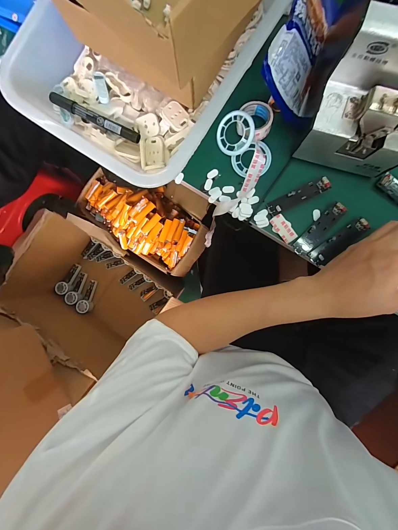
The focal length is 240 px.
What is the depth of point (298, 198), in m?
0.344
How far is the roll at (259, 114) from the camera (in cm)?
34.9
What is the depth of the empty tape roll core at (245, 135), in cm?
34.6
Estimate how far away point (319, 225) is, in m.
0.345
